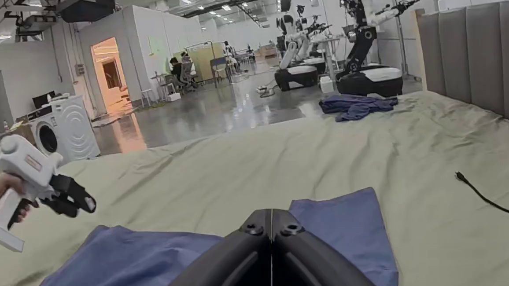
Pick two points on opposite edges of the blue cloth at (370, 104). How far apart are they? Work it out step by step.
True span ≈ 32.1 cm
Opposite edges: (322, 109), (397, 102)
Apparent span = sqrt((397 - 322)^2 + (109 - 102)^2) = 75 px
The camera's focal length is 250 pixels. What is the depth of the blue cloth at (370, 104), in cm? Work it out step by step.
Distance from the camera = focal length * true span / apparent span = 250 * 32.1 / 75 = 107.0 cm
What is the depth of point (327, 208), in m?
0.45
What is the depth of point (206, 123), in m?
3.50
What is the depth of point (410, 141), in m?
0.62
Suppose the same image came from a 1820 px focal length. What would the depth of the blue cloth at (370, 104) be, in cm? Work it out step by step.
Distance from the camera = focal length * true span / apparent span = 1820 * 32.1 / 75 = 779.0 cm
